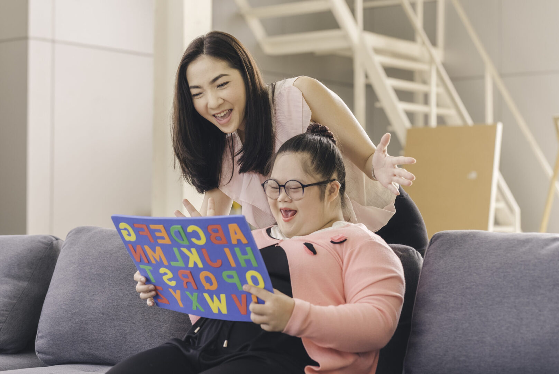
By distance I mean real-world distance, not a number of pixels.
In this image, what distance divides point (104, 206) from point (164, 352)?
355 cm

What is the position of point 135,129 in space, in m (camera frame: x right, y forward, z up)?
(-1.16, 4.98, 0.46)

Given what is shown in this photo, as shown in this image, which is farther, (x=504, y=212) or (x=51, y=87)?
(x=504, y=212)

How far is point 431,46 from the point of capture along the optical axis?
5859mm

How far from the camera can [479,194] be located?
16.1 ft

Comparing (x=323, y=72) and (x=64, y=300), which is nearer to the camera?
(x=64, y=300)

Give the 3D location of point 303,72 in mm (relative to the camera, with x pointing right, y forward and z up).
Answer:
(258, 6566, 1207)

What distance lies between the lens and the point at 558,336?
4.45ft

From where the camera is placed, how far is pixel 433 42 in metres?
6.73

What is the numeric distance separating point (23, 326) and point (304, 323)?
1297 millimetres

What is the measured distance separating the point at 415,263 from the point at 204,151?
714 millimetres

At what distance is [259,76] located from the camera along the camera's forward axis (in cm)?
186

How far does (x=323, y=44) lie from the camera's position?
5.83 metres

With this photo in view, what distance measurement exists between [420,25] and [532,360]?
15.9ft

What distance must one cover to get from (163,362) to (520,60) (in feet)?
18.1

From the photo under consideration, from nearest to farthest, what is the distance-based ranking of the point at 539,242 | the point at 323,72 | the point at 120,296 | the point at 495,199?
the point at 539,242 < the point at 120,296 < the point at 495,199 < the point at 323,72

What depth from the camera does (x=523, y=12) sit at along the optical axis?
19.7 ft

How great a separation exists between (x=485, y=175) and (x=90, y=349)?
3.77 meters

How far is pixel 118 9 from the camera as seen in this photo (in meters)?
4.82

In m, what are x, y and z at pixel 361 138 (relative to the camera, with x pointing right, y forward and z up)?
(0.24, 1.84, 0.14)

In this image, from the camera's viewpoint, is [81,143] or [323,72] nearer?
[81,143]

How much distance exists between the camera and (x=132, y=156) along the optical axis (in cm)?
499

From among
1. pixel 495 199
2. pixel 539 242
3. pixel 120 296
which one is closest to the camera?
pixel 539 242
